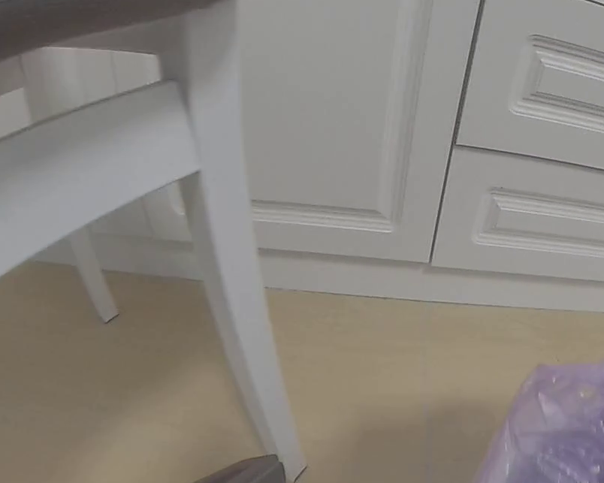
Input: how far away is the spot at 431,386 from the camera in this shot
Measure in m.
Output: 0.452 m
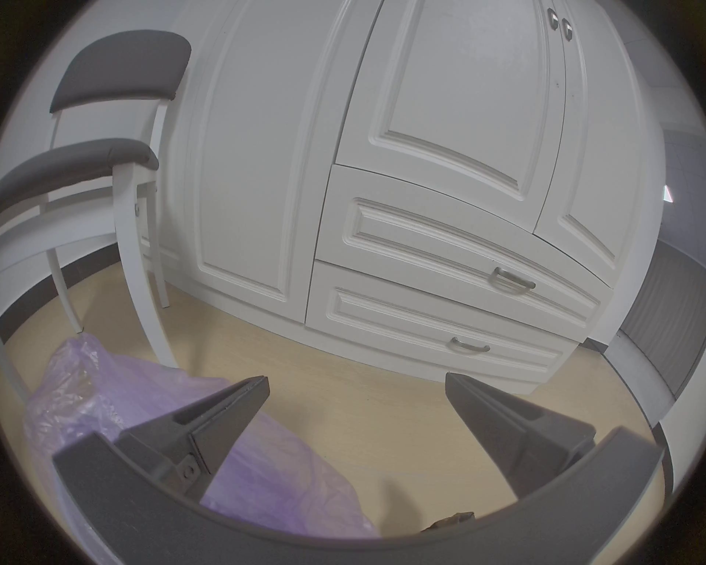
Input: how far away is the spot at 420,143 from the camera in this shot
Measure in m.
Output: 0.261 m
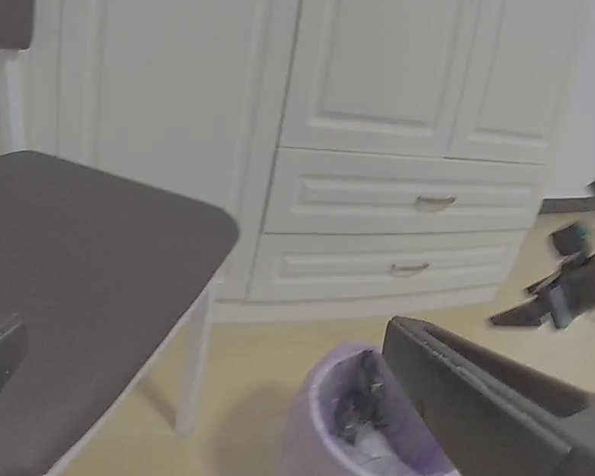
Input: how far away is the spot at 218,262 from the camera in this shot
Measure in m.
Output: 0.413 m
